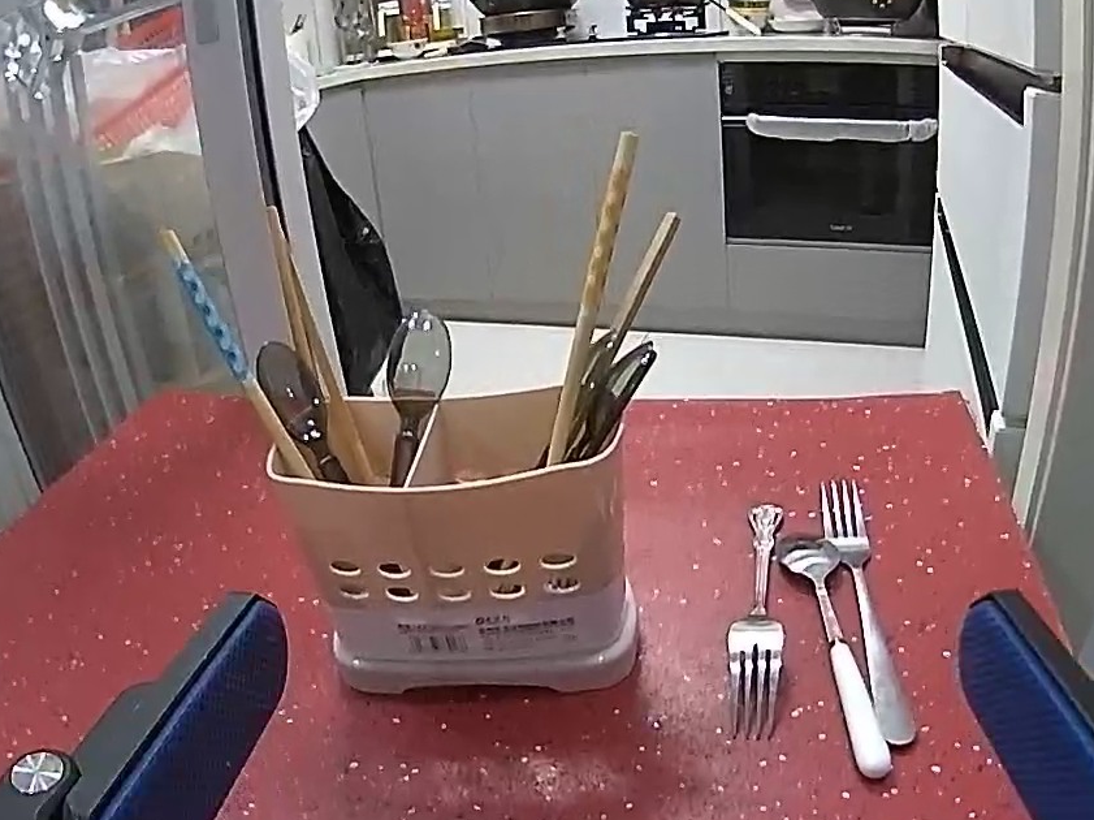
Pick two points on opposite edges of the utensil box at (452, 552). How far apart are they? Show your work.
True span ≈ 13.9 cm
Edge pixels: (440, 405), (463, 685)
Apparent span = √((463 − 440)² + (685 − 405)²) = 281 px
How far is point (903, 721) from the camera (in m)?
0.329
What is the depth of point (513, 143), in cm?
209.4
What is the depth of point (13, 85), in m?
0.702
